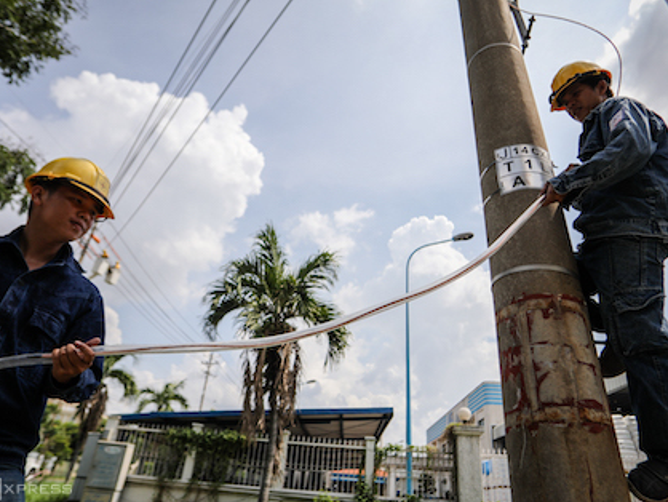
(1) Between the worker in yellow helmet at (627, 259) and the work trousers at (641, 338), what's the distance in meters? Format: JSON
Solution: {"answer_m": 0.29}
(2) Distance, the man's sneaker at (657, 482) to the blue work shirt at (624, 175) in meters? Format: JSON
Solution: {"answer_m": 1.08}
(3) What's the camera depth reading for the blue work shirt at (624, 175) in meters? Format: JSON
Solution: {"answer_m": 1.85}
